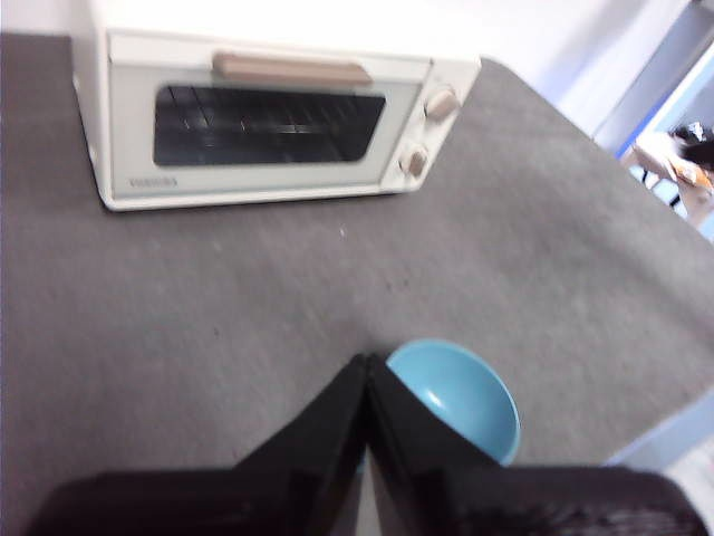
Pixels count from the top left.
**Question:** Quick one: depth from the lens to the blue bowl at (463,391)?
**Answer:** 46.3 centimeters.

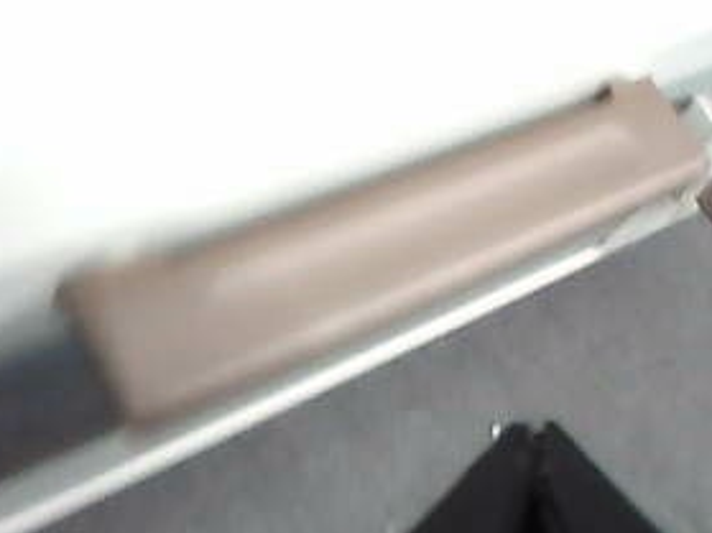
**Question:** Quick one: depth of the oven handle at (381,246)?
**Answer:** 22.1 centimeters.

